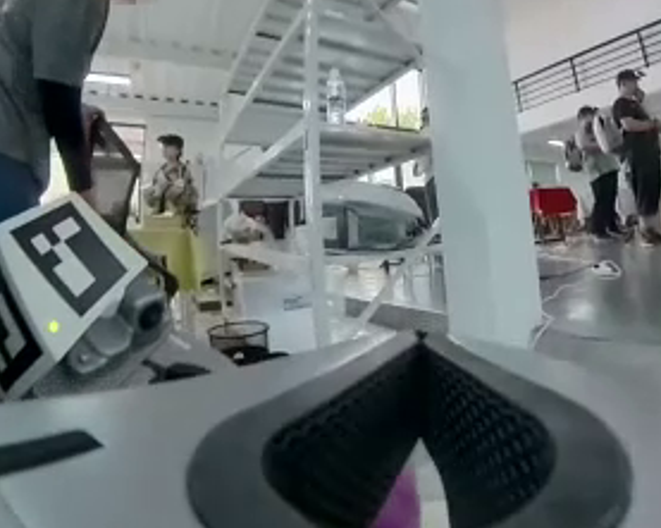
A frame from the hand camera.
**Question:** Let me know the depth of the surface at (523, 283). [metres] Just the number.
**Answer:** 1.085

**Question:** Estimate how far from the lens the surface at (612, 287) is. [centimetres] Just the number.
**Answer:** 138.5

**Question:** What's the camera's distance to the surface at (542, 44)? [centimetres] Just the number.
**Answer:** 565.4

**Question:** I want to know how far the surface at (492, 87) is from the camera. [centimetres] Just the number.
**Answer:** 102.2

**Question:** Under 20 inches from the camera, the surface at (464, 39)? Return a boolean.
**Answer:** False

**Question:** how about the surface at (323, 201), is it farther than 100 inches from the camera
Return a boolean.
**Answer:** False

